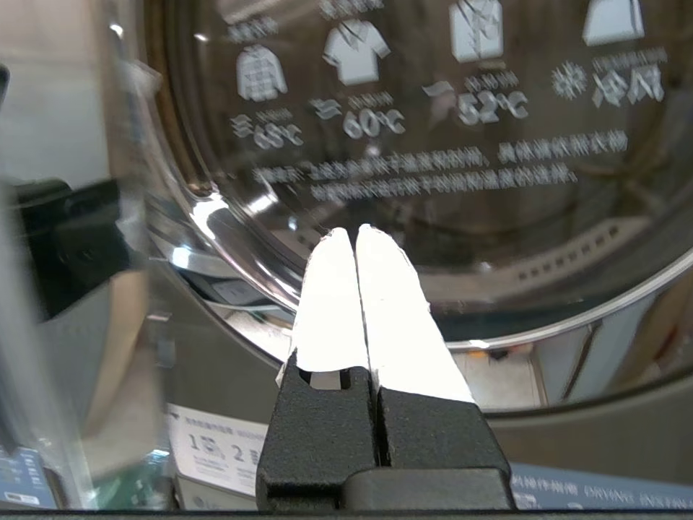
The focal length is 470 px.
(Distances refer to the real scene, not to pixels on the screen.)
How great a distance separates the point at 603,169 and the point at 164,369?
42.1 centimetres

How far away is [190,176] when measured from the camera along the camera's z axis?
382mm

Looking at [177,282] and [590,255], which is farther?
[177,282]

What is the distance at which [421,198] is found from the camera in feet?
1.127

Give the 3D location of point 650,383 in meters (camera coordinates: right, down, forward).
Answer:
(0.210, 0.085, 0.339)

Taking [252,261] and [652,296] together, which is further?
[252,261]

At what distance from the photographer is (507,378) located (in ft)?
1.186

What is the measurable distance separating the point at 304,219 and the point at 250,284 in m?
0.074

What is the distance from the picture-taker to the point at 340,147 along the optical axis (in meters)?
0.346

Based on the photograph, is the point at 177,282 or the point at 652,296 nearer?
the point at 652,296

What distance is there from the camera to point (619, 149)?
0.304m

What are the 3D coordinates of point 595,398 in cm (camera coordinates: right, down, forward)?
(17.9, 10.0, 35.1)

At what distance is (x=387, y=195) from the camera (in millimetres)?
349

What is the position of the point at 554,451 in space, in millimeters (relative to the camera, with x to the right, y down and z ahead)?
(159, 147, 371)

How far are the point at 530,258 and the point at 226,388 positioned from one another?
294 millimetres

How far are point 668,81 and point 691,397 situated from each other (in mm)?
210

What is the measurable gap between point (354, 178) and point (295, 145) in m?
0.050

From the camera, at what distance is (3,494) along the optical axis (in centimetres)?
64.6

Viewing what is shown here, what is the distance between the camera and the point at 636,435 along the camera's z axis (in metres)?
0.353

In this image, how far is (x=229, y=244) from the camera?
1.286ft

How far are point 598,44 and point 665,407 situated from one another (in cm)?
24.8
